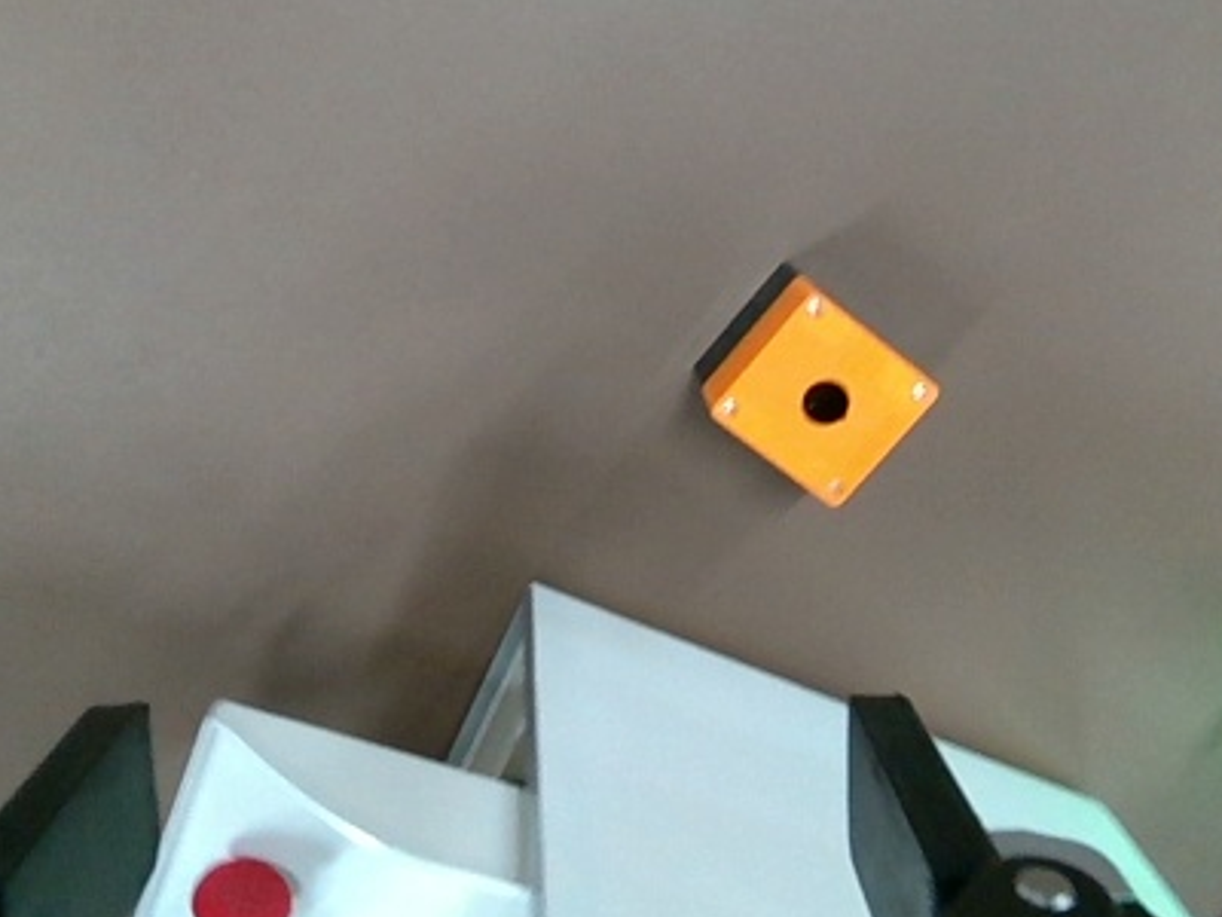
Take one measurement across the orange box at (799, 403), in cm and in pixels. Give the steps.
Physical size: about 7.4 cm
Edges: (760, 453), (863, 324)
Apparent size = sqrt((863 - 760)^2 + (453 - 324)^2) = 165 px
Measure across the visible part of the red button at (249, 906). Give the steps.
Physical size: about 3.6 cm
Edges: (193, 906), (291, 906)
Apparent size = 291 - 193 = 98 px
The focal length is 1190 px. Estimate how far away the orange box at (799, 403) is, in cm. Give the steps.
Depth = focal length * physical size / apparent size = 1190 * 7.4 / 165 = 53.4 cm
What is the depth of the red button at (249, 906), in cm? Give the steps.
Depth = focal length * physical size / apparent size = 1190 * 3.6 / 98 = 43.7 cm
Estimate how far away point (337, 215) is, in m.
0.566
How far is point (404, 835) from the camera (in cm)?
41.2
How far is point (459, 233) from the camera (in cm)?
57.0
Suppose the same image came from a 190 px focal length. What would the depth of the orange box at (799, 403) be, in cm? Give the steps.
Depth = focal length * physical size / apparent size = 190 * 7.4 / 165 = 8.5 cm
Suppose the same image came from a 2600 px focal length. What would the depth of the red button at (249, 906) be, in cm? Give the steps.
Depth = focal length * physical size / apparent size = 2600 * 3.6 / 98 = 95.5 cm
